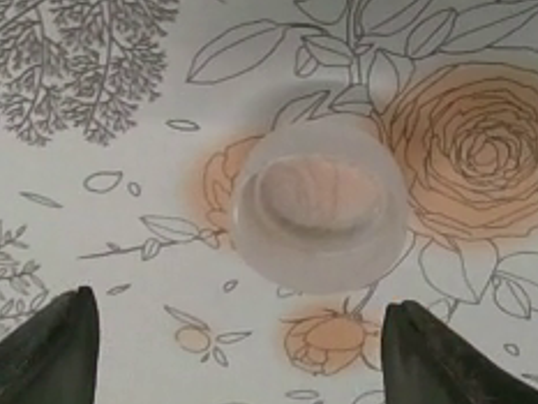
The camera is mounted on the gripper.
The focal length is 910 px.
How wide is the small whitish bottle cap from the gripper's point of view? 0.033 m.
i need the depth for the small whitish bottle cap 0.175 m.
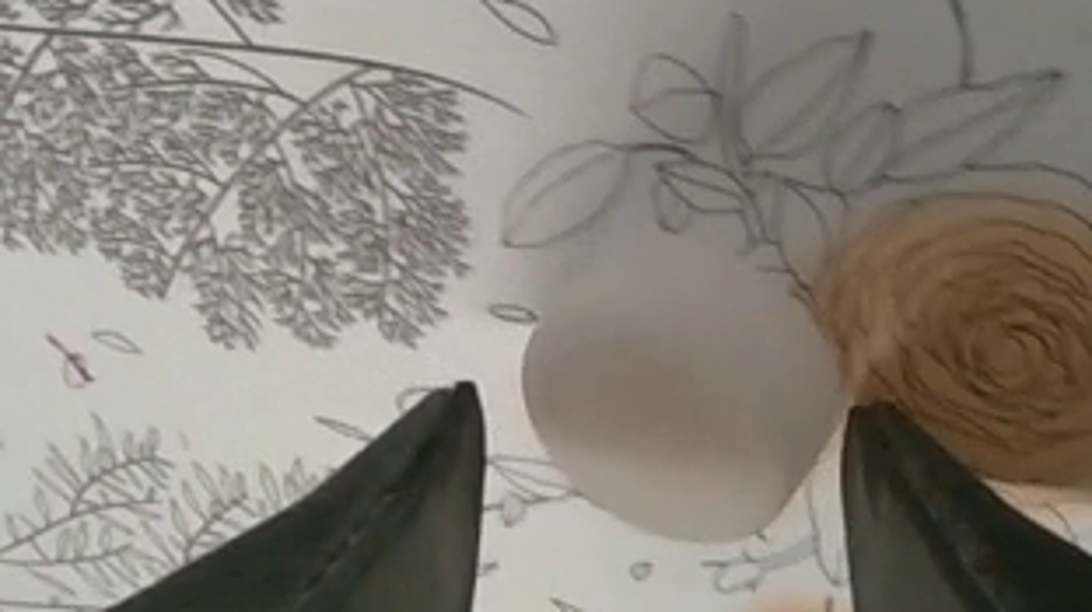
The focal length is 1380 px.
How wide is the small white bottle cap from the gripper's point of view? 0.034 m.
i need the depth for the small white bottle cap 0.140 m.
